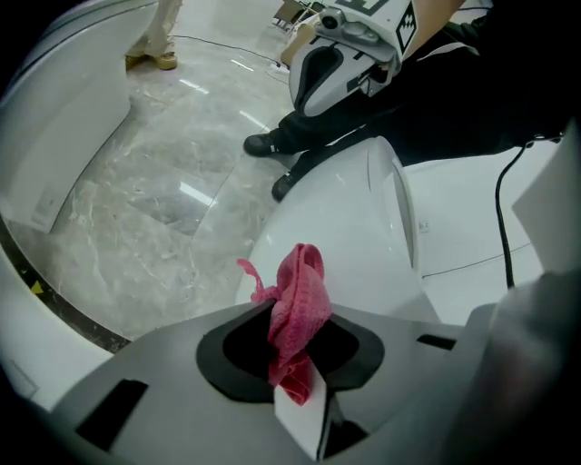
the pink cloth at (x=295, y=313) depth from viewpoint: 72 mm
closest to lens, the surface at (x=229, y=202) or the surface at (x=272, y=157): the surface at (x=229, y=202)
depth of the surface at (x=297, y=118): 431 mm
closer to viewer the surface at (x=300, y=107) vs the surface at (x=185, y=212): the surface at (x=300, y=107)
